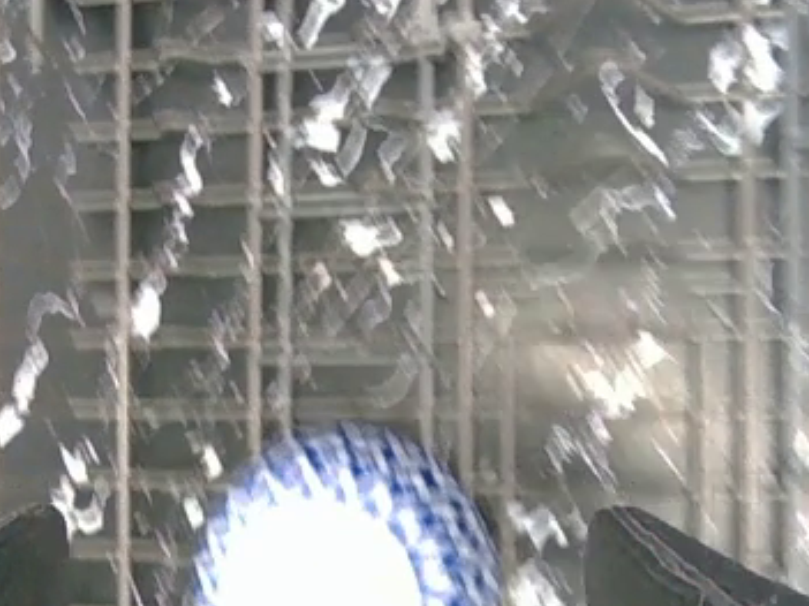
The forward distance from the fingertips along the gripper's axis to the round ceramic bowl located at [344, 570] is 2.6 inches.
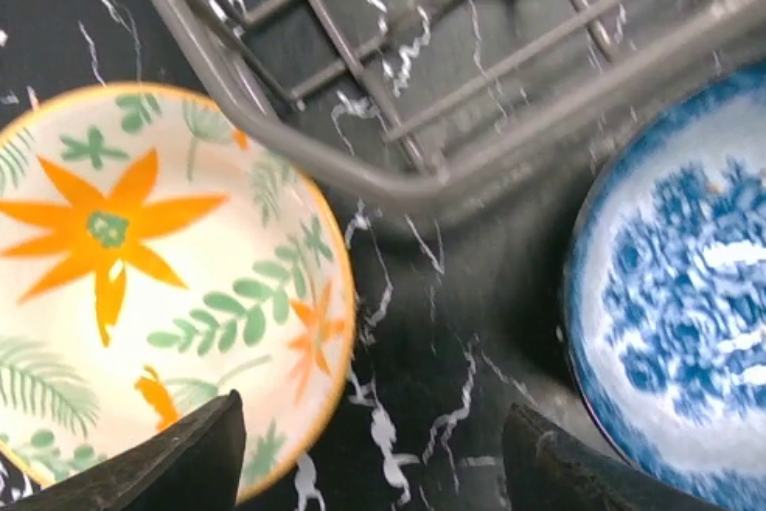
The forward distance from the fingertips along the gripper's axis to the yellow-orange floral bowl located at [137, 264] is 2.7 inches.
